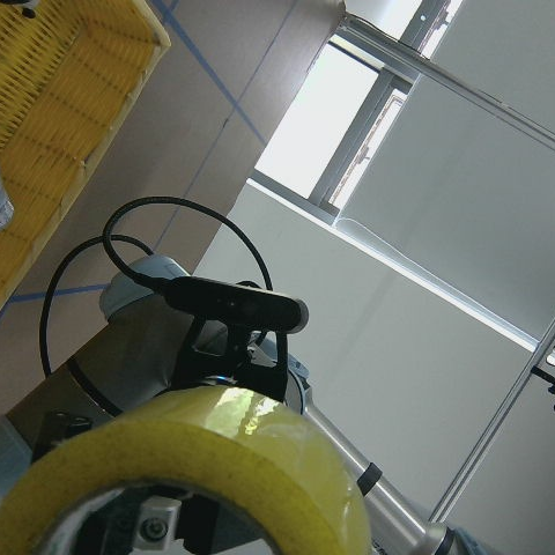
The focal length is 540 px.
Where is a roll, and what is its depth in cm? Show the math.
Location: (227, 444)
Edge pixels: (29, 470), (345, 470)
Size in the image = 345 - 29 = 316 px
Real size ≈ 11.9 cm
Depth = focal length × real size / size in the image = 540 × 11.9 / 316 = 20.3 cm
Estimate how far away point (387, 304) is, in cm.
170.4
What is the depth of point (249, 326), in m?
0.319
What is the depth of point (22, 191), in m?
0.508
